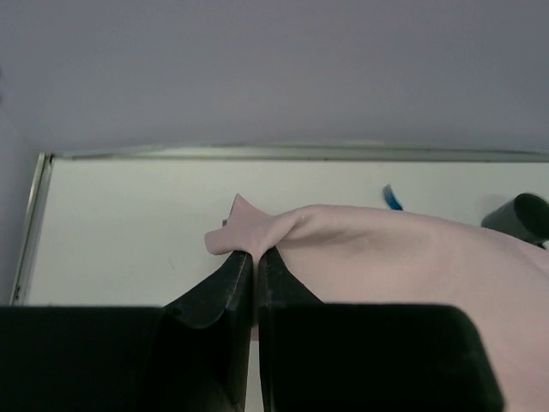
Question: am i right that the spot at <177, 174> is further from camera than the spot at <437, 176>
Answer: No

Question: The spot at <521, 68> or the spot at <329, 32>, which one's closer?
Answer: The spot at <329, 32>

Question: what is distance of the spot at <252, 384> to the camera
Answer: 45.0 cm

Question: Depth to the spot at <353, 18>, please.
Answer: 43.4 cm

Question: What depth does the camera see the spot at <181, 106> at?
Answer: 54.4 cm

